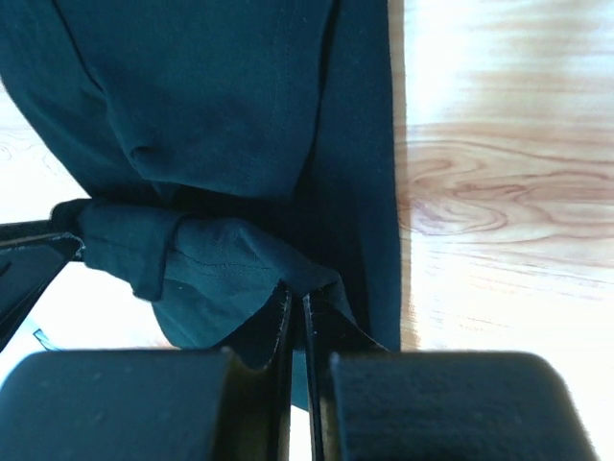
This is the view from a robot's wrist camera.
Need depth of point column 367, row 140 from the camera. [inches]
5 in
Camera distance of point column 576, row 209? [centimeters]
12 cm
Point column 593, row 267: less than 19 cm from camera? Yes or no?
yes
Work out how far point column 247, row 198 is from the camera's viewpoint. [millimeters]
175 mm
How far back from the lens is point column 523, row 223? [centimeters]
13 cm
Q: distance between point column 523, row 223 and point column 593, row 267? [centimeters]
3 cm
